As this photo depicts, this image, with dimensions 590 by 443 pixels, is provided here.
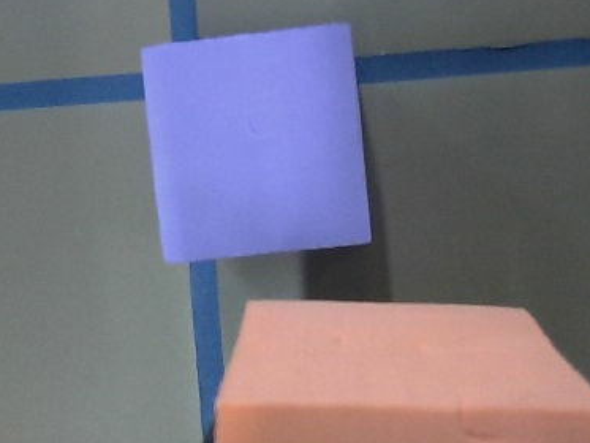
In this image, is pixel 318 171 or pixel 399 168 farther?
pixel 399 168

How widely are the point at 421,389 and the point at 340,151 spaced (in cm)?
9.5

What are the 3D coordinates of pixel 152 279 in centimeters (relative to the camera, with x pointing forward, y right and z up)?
(26.5, -5.1, -2.1)

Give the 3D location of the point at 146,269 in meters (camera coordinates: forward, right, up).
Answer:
(0.265, -0.053, -0.017)

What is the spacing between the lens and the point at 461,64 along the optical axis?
25.4 cm

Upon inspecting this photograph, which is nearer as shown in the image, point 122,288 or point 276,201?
point 276,201

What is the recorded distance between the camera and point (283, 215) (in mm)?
199

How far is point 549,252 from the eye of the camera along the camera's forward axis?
24.9 cm

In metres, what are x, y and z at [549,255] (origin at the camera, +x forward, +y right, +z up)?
(0.249, 0.088, -0.012)

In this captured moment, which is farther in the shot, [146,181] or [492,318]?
[146,181]

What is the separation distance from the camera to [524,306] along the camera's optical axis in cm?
24.9

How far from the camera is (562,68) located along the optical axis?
0.823ft

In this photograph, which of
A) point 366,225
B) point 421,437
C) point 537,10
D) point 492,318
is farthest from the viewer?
point 537,10

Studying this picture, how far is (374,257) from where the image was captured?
25.4 cm

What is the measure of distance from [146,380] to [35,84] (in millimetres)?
113

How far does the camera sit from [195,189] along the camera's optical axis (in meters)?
0.201

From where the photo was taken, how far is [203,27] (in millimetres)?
263

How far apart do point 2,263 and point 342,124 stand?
5.70 inches

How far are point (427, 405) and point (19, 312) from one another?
199mm

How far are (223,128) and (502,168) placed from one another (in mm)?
104

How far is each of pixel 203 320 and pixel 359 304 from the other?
0.385 ft

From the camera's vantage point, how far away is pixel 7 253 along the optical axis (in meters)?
0.270

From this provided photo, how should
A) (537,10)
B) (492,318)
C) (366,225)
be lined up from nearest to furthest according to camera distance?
(492,318), (366,225), (537,10)
